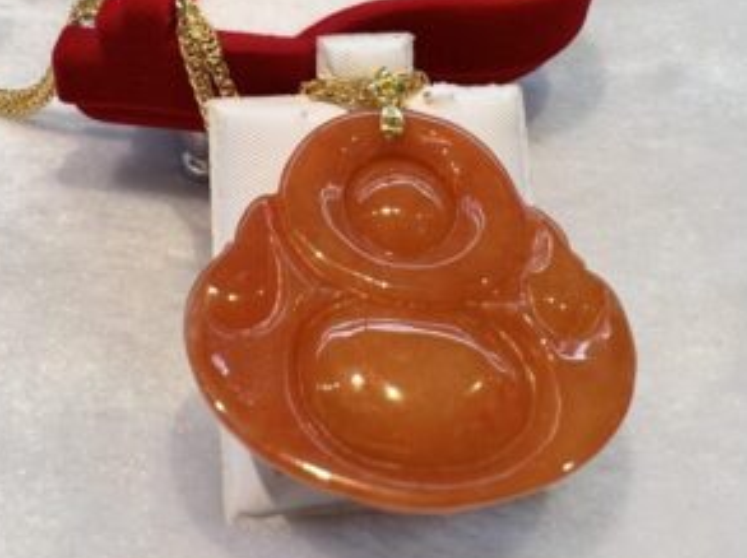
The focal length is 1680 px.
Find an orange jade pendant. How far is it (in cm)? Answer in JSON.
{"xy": [406, 327], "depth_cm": 19.2}
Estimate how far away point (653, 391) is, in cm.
22.3
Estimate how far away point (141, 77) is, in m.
0.22
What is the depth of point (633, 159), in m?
0.26
